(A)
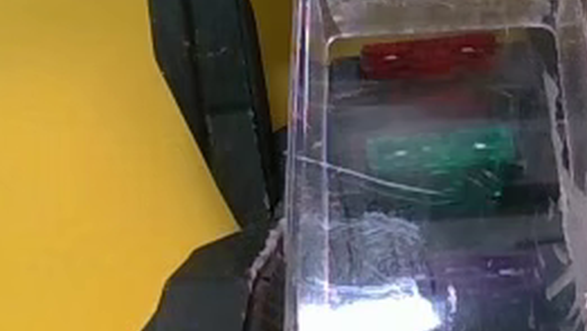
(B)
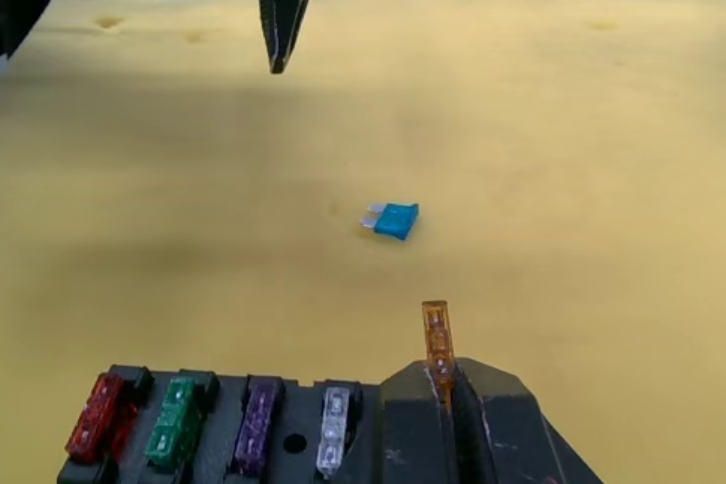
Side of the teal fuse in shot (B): left.
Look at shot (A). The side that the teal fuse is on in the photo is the right.
